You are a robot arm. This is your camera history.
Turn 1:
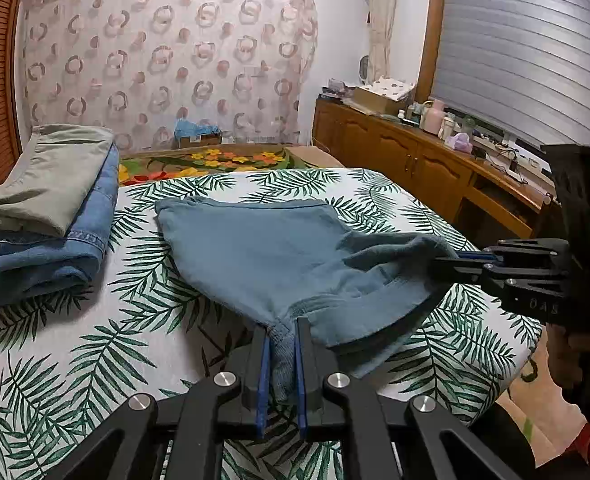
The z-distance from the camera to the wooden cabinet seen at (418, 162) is 1.46 meters.
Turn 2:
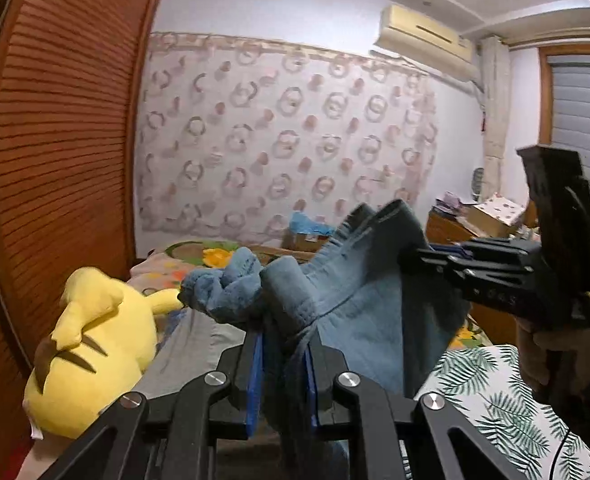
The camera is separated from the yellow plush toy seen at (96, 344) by 0.37 meters.
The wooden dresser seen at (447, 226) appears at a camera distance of 1.93 meters.
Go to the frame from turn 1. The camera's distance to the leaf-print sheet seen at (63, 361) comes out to 0.15 meters.
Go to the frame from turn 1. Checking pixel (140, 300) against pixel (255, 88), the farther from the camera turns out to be pixel (255, 88).
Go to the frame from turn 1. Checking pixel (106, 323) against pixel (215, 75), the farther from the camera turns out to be pixel (215, 75).
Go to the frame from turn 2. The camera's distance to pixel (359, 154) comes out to 1.95 meters.
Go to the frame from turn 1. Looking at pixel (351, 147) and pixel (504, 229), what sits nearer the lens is pixel (504, 229).
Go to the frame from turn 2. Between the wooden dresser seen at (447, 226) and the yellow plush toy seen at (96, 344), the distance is 2.20 meters.
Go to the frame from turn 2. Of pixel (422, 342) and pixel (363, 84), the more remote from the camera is pixel (363, 84).
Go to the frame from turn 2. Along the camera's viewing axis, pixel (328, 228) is 2.01 meters out.
